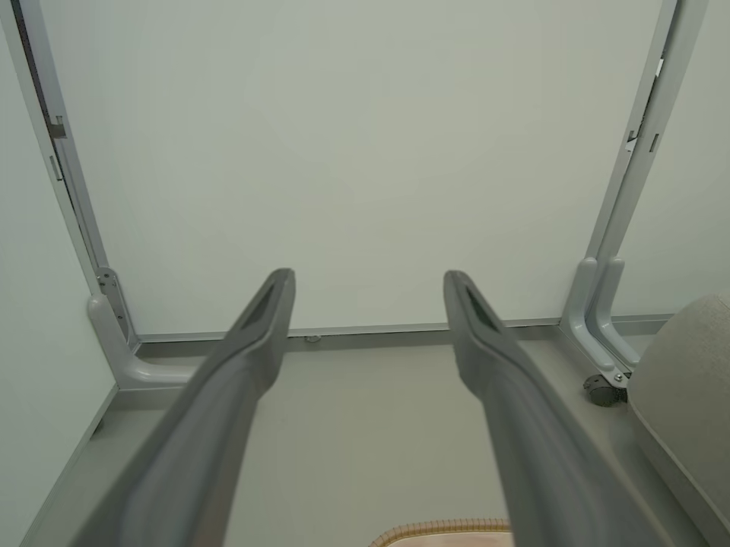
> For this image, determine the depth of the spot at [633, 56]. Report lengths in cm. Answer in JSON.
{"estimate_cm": 60.8}
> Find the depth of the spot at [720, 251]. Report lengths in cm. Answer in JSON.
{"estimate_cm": 82.9}
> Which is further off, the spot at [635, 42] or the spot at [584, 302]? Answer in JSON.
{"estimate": "spot at [584, 302]"}
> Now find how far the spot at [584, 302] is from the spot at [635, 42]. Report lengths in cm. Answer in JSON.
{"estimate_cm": 50.8}
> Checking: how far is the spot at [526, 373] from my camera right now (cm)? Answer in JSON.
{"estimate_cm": 7.6}
